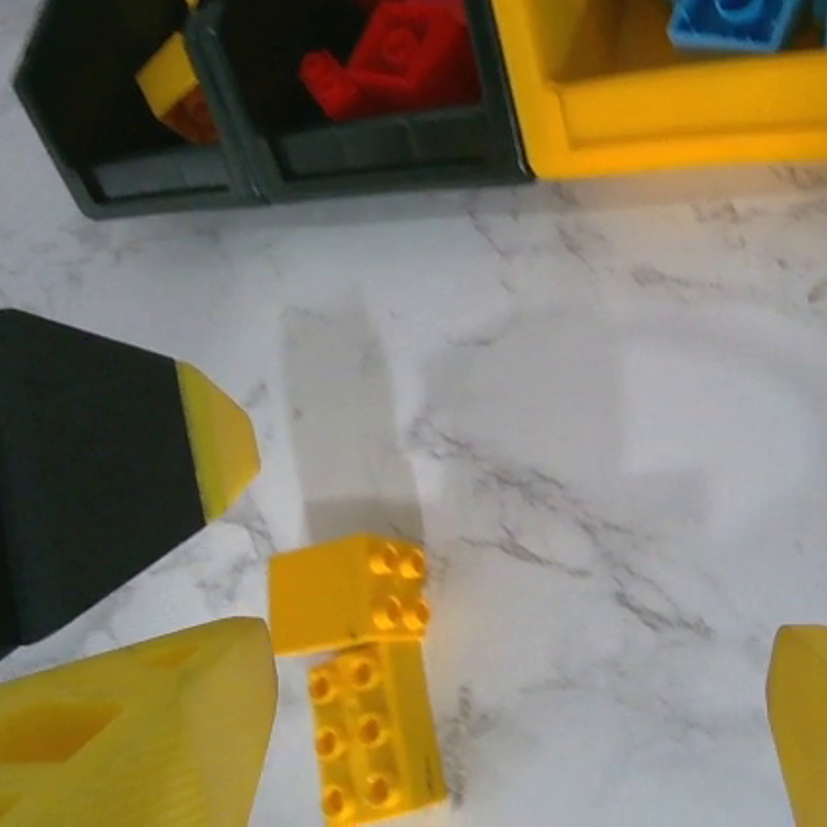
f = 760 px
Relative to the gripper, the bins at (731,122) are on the right.
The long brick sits 15.4 centimeters from the gripper's fingertips.
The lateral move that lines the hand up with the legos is 5.3 centimeters left.
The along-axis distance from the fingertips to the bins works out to 15.4 centimeters.
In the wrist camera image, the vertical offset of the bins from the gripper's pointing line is 4.6 centimeters up.
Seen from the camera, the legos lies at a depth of 22.9 centimeters.
